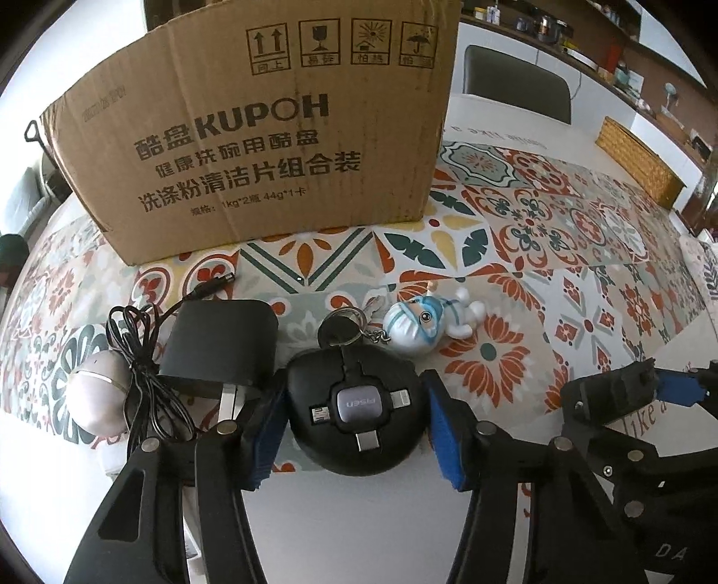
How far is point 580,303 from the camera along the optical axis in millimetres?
148

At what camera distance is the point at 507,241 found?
177 millimetres

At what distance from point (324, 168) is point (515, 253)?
14.1 centimetres

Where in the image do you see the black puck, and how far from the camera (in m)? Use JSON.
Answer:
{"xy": [355, 413], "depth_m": 0.092}

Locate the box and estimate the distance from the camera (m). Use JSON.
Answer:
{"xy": [251, 148], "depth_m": 0.117}

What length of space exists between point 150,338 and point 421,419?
137 millimetres

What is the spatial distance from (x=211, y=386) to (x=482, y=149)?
344 mm

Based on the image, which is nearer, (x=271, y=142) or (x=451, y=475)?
(x=451, y=475)

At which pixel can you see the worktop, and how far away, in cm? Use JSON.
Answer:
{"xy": [359, 517], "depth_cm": 9.2}

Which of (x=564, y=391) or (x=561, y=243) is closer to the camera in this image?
(x=564, y=391)

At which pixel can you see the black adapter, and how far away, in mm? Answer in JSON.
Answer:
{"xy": [219, 343], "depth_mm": 105}

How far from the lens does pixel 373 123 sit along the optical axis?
0.114 meters

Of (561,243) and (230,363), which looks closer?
(230,363)

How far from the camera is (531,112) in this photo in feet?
1.437

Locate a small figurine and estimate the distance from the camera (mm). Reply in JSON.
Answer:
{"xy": [426, 325], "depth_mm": 113}

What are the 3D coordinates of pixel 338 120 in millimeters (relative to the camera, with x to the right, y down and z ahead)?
(-8, -89, 111)

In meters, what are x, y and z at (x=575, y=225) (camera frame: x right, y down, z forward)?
(0.212, -0.077, 0.196)

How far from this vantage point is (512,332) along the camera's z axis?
138 mm

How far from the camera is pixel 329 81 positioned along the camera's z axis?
0.303 ft

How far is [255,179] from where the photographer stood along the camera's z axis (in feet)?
0.441

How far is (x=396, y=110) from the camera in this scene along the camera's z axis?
108 mm

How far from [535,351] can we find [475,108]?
470 millimetres
